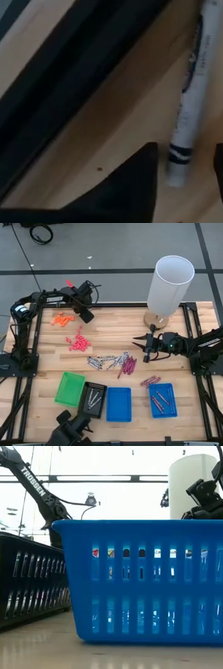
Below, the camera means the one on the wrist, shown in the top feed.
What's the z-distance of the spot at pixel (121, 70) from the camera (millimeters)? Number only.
93
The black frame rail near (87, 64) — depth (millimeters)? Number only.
81
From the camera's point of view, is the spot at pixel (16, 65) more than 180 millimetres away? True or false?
False
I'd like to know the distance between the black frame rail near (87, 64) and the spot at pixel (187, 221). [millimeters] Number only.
66
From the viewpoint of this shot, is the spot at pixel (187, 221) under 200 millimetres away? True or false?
True
